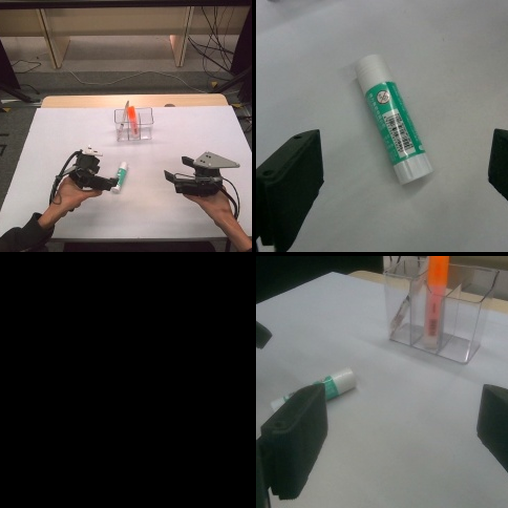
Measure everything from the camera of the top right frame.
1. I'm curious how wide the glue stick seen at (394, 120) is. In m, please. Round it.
I'd put it at 0.02 m.
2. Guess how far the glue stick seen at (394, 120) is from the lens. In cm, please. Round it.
Roughly 15 cm.
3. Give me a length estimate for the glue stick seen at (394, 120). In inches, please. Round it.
Estimated 4 in.
